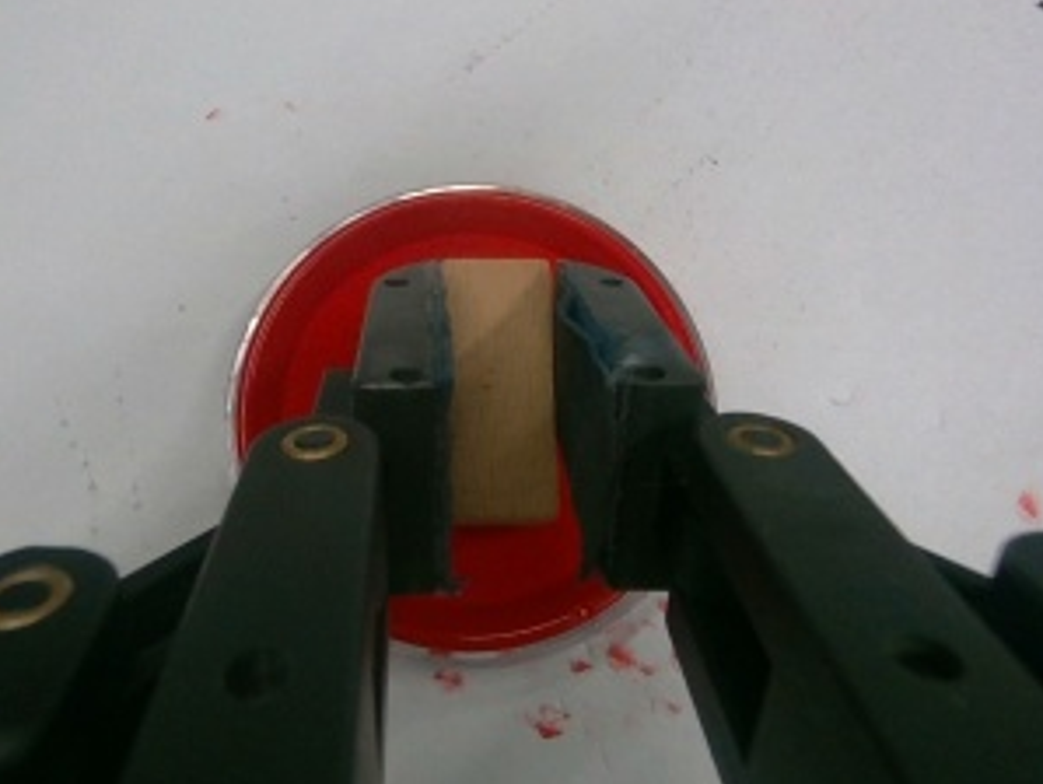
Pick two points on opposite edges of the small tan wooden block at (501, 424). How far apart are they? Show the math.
Real size ≈ 3.7 cm
Edge pixels: (496, 259), (504, 521)
Apparent size = √((504 − 496)² + (521 − 259)²) = 262 px
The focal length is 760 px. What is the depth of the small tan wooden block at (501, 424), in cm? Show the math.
Depth = focal length × real size ÷ apparent size = 760 × 3.7 ÷ 262 = 10.7 cm
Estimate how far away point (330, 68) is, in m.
0.154
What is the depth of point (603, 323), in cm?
9.1
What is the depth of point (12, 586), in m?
0.061
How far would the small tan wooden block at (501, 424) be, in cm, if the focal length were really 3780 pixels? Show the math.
Depth = focal length × real size ÷ apparent size = 3780 × 3.7 ÷ 262 = 53.4 cm
